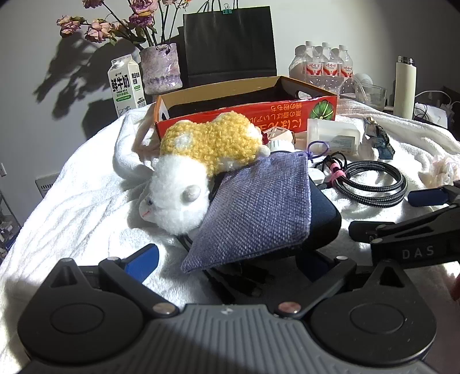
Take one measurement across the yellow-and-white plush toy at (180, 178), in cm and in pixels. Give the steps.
True span ≈ 13.2 cm
Edges: (142, 218), (244, 115)
Span in pixels = √((244 − 142)² + (218 − 115)²) = 145 px
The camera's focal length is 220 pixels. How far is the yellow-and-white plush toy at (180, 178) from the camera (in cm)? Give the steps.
Depth = focal length × true span / span in pixels = 220 × 13.2 / 145 = 20.0 cm
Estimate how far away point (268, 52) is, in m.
0.486
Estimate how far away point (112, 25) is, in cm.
39.3
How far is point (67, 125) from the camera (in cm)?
68.9
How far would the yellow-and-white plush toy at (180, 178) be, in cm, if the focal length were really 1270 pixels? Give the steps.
Depth = focal length × true span / span in pixels = 1270 × 13.2 / 145 = 115.6 cm
